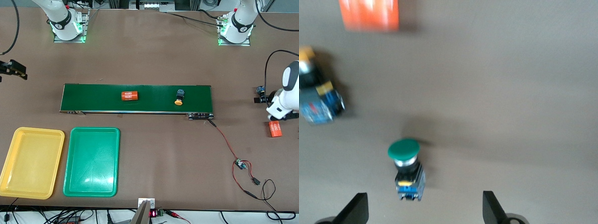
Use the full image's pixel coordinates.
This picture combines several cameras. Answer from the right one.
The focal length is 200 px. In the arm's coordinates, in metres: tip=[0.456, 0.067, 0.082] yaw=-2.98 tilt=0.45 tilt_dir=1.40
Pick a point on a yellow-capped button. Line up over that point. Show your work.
Yellow-capped button: at (309, 85)
Where the gripper would land: (441, 136)
Error right in the image ≈ -0.139 m
Error up in the image ≈ 0.070 m
Image right, in the arm's axes = (cos(yaw), sin(yaw)) = (cos(-2.98), sin(-2.98)) = (-0.987, -0.161)
Image up, in the arm's axes = (-sin(yaw), cos(yaw)) = (0.161, -0.987)
Move = error right * image right + error up * image up = -0.139 * (-0.987, -0.161) + 0.070 * (0.161, -0.987) = (0.148, -0.047) m
Target = tip + move = (0.456, 0.067) + (0.148, -0.047) = (0.604, 0.020) m
Length of the move = sqrt(0.148^2 + (-0.047)^2) = 0.155 m
Lined up to begin with (within 0.02 m)? 0.155 >= 0.02, so no
